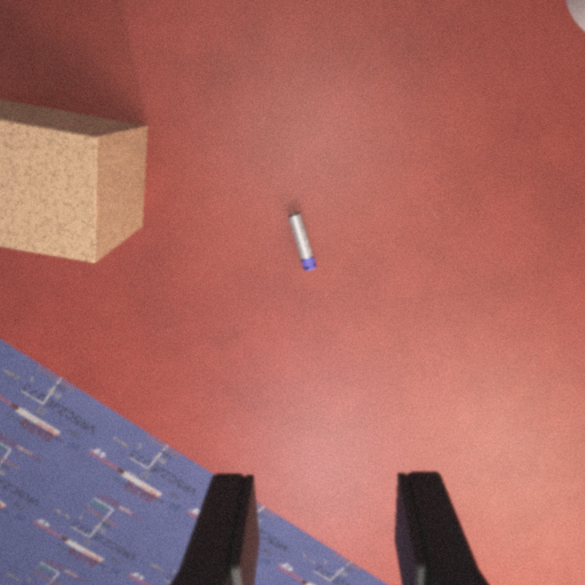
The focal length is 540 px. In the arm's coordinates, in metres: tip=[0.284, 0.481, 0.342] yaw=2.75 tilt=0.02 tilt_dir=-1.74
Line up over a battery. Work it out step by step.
Battery: at (301, 241)
Where the gripper would land: (322, 231)
Error right in the image ≈ -0.016 m
Error up in the image ≈ -0.006 m
Image right, in the arm's axes = (cos(yaw), sin(yaw)) = (cos(2.75), sin(2.75)) = (-0.924, 0.382)
Image up, in the arm's axes = (-sin(yaw), cos(yaw)) = (-0.382, -0.924)
Move = error right × image right + error up × image up = -0.016 × (-0.924, 0.382) + (-0.006) × (-0.382, -0.924) = (0.017, -0.001) m
New position = tip + move = (0.284, 0.481) + (0.017, -0.001) = (0.301, 0.480) m
Length of the move = √(0.017² + (-0.001)²) = 0.017 m
Lined up already (within 0.02 m)? 0.017 < 0.02, so yes
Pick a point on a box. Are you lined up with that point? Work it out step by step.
Box: at (24, 176)
Where the gripper would land: (322, 231)
Error right in the image ≈ -0.171 m
Error up in the image ≈ 0.059 m
Image right, in the arm's axes = (cos(yaw), sin(yaw)) = (cos(2.75), sin(2.75)) = (-0.924, 0.382)
Image up, in the arm's axes = (-sin(yaw), cos(yaw)) = (-0.382, -0.924)
Move = error right × image right + error up × image up = -0.171 × (-0.924, 0.382) + 0.059 × (-0.382, -0.924) = (0.135, -0.120) m
New position = tip + move = (0.284, 0.481) + (0.135, -0.120) = (0.419, 0.361) m
Length of the move = √(0.135² + (-0.120)²) = 0.181 m
Lined up (within 0.02 m)? 0.181 ≥ 0.02, so no
